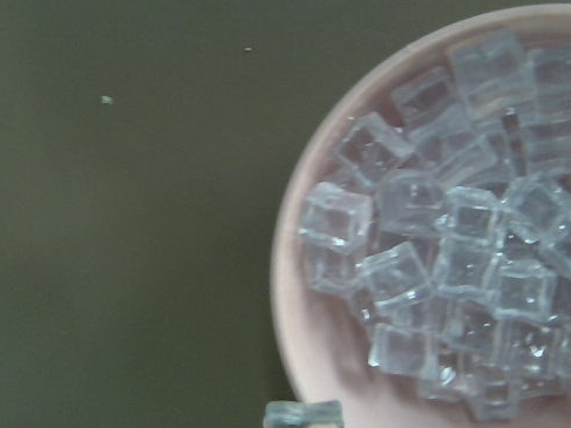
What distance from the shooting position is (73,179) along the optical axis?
0.989 feet

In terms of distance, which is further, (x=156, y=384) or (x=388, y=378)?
(x=156, y=384)

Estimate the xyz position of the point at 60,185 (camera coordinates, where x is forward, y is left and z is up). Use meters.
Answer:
(0.302, 0.128, 0.016)

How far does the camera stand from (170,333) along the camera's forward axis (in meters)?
0.306

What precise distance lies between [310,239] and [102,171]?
13.7 centimetres

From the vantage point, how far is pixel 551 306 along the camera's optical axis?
9.35 inches

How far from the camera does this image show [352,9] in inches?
11.21

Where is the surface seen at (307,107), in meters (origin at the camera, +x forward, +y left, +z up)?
(0.291, -0.012, 0.058)

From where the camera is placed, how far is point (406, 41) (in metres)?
0.285

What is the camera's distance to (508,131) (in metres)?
0.220

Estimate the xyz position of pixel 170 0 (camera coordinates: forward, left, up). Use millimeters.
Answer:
(289, 63, 117)

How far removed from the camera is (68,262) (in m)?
0.306

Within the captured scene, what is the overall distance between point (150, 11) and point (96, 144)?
0.080m

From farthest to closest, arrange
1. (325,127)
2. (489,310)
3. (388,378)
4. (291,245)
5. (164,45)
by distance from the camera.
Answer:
(164,45), (388,378), (489,310), (291,245), (325,127)

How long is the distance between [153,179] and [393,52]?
0.147 metres

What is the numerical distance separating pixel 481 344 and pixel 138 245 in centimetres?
18.2

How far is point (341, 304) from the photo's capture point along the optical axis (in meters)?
0.264

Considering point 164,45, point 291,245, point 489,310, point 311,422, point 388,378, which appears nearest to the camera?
point 311,422

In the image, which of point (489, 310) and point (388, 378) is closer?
point (489, 310)

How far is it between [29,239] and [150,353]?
9.5cm

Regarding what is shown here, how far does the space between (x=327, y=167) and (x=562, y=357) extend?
131 millimetres

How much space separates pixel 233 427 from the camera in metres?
0.308
